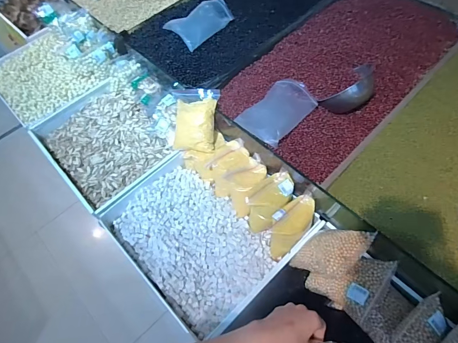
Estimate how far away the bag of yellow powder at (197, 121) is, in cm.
87.8
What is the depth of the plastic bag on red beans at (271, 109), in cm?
82.0
